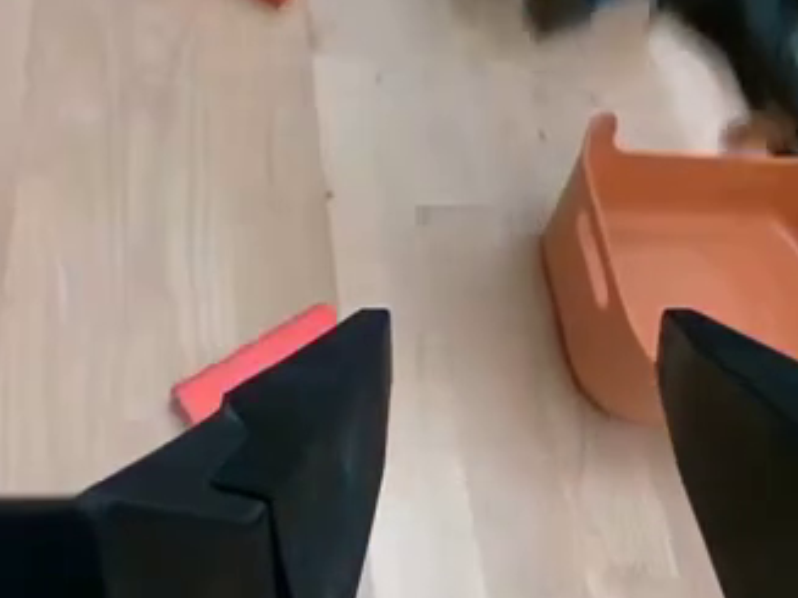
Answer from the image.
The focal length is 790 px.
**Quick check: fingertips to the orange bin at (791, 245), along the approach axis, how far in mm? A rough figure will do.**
approximately 343 millimetres

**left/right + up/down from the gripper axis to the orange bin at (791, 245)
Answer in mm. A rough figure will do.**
right by 191 millimetres, down by 137 millimetres

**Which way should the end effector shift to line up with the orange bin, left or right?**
right

